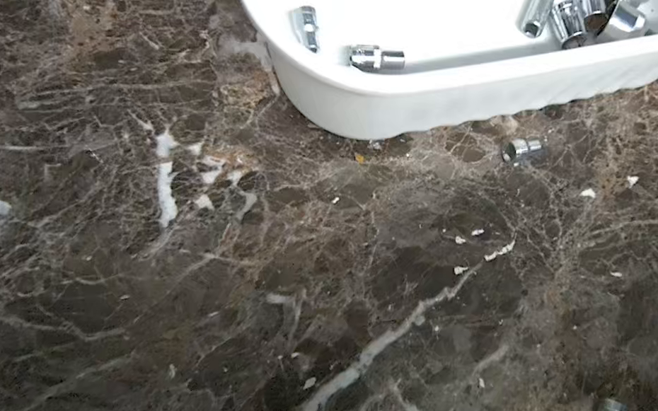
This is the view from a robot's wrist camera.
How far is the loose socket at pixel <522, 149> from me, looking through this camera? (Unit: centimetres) 22.3 cm.
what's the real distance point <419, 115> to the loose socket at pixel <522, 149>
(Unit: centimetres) 6.7 cm.
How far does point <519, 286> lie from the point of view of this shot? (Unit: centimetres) 20.2 cm.
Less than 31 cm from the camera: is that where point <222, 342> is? Yes.
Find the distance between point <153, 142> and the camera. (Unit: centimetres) 22.3 cm.
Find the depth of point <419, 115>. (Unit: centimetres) 19.1 cm.
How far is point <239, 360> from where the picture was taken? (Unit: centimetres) 19.4 cm.
